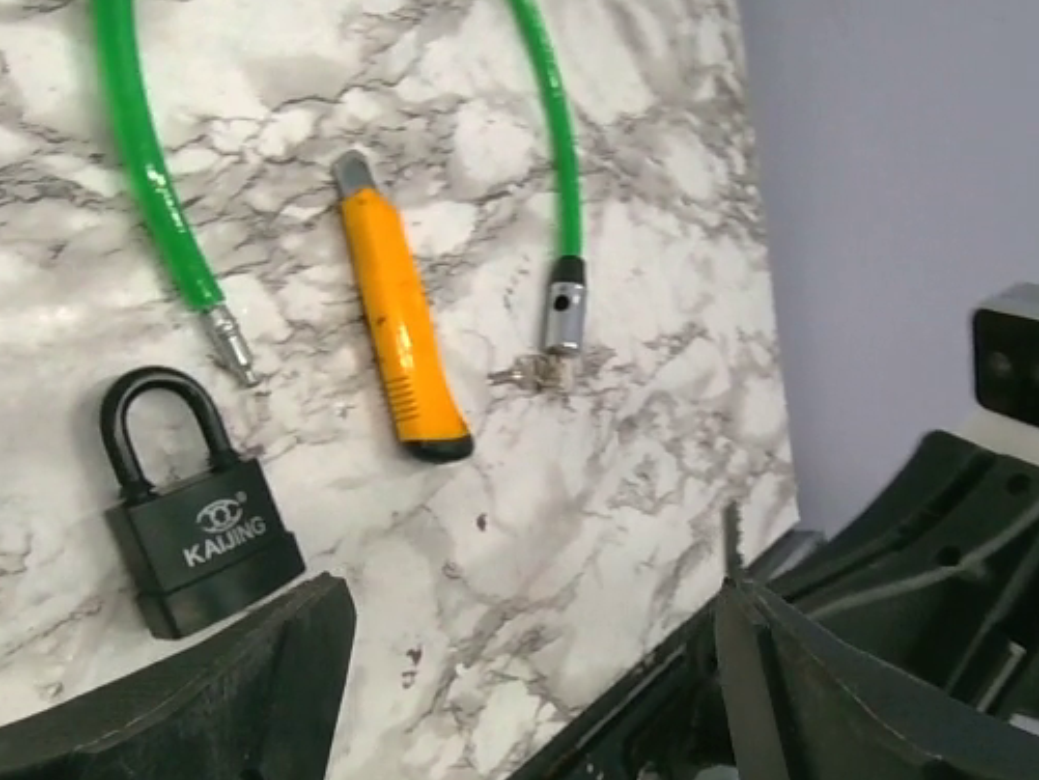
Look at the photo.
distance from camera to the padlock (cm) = 28
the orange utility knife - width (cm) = 3
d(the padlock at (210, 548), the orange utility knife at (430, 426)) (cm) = 12
